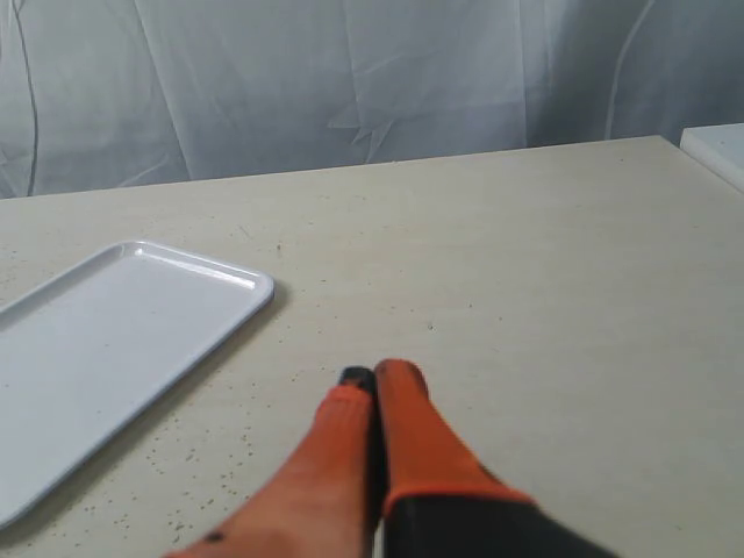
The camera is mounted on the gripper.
> In this image, how far are the gripper's fingertips from the tray at (106,350), in inches? Tell me briefly.
The gap between the jaw tips and the tray at (106,350) is about 13.4in.
